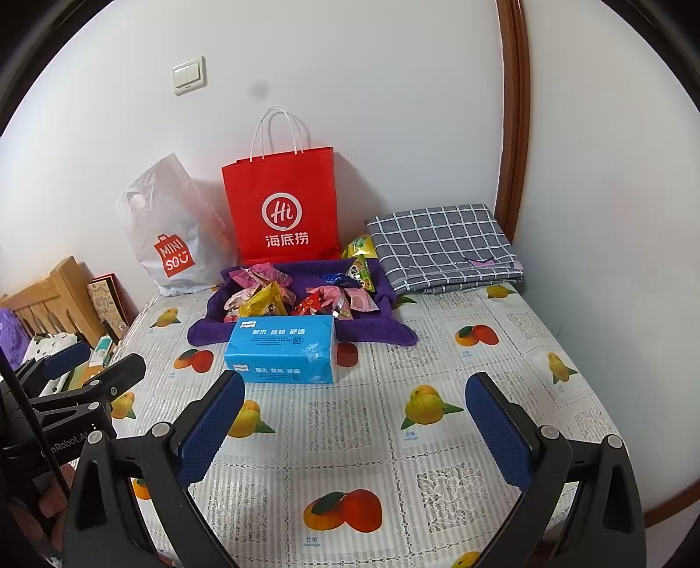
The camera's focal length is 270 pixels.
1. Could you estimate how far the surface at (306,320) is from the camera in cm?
39.3 cm
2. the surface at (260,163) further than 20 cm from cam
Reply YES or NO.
YES
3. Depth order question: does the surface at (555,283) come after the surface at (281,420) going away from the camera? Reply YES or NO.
YES
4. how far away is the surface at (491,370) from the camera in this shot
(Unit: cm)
36.8 cm
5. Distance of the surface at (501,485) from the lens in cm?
22.2 cm
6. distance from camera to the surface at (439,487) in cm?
23.6 cm
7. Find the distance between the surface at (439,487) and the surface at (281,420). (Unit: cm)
21.4 cm
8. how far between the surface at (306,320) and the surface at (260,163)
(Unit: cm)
32.6 cm
